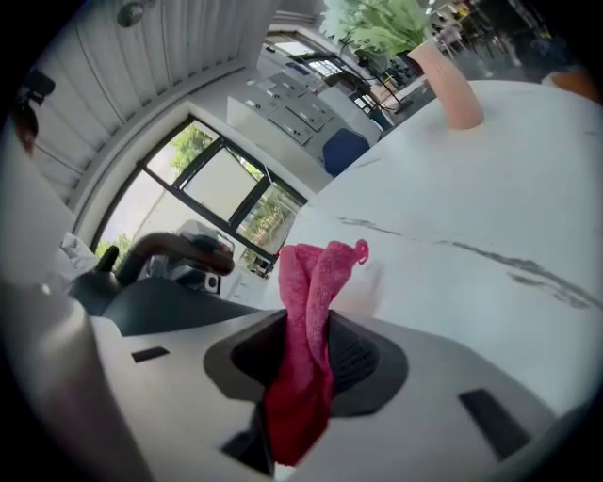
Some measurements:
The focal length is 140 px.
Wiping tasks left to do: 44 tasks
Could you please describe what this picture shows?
A gripper holds a reddish-pink cloth beside a white marbled table with a vase of green leaves on it, in a bright room with large windows.
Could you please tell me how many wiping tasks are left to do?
There are 44 wiping tasks left to do.
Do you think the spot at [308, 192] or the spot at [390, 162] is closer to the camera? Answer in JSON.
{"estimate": "spot at [390, 162]"}
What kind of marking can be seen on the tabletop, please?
Dark, marble-like veins
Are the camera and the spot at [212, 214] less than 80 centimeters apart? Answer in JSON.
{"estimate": false}
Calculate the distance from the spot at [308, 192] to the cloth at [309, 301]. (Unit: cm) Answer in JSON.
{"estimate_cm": 183.3}
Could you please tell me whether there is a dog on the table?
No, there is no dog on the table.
